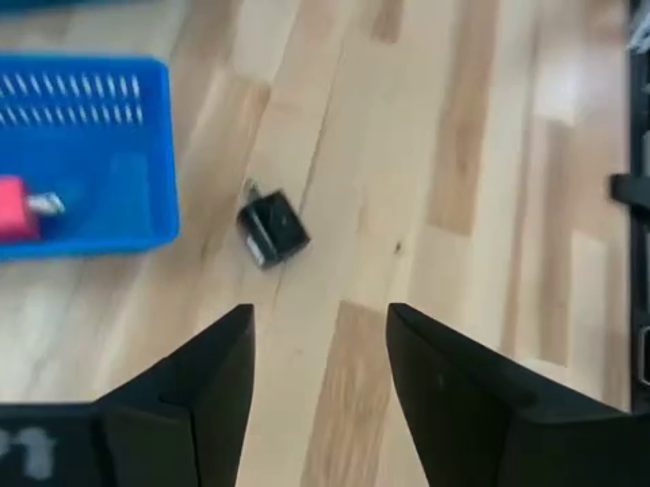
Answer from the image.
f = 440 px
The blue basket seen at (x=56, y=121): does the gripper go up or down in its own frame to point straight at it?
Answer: up
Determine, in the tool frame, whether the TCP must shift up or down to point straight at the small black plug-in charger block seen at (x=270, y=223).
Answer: down
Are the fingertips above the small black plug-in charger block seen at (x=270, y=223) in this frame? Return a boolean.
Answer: false
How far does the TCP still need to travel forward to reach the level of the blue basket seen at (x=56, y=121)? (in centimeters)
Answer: 19.7 centimeters
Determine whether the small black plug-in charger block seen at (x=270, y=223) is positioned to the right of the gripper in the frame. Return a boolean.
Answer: false
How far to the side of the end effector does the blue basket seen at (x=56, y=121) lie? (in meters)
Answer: 0.160 meters to the left
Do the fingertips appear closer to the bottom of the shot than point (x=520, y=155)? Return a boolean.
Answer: true
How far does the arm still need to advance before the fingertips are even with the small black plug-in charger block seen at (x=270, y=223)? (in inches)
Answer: 6.3 inches
